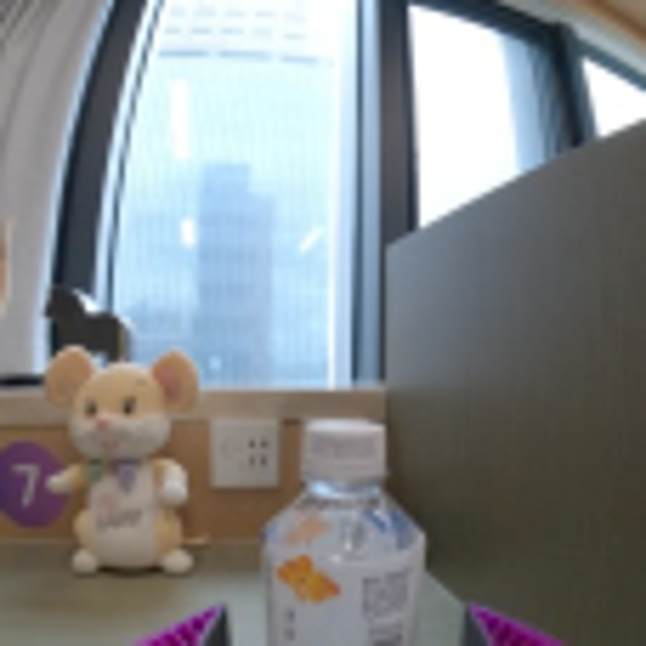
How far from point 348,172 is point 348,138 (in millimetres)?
114

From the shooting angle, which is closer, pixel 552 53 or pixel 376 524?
pixel 376 524

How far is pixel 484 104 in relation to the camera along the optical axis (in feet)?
4.85

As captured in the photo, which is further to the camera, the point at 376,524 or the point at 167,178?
the point at 167,178

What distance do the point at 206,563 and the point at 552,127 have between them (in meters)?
1.71

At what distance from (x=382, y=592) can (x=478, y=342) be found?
31.9 cm

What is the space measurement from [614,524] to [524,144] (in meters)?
1.54

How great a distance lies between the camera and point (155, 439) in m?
0.52

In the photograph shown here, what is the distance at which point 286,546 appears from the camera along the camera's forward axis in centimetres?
16.5

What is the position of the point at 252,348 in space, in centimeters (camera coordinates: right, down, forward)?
(-18.6, 6.3, 130.1)

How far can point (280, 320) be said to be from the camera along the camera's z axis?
4.368 ft

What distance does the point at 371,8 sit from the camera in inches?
53.67

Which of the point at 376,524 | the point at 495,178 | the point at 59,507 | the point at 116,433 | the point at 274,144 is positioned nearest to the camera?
the point at 376,524

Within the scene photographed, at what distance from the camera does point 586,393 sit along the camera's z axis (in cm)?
29.6

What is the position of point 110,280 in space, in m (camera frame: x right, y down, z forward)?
(-0.538, -0.126, 1.185)

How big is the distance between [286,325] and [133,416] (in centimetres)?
83.7

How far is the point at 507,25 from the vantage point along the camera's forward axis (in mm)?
1508

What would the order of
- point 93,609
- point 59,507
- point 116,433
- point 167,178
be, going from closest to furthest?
point 93,609
point 116,433
point 59,507
point 167,178

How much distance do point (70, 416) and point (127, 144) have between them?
37.40 inches

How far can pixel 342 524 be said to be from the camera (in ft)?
0.55

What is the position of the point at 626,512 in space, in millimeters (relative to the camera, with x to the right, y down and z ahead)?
(187, 108, 246)

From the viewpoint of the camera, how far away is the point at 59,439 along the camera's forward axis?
1.875 ft

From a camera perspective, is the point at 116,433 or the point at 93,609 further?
the point at 116,433
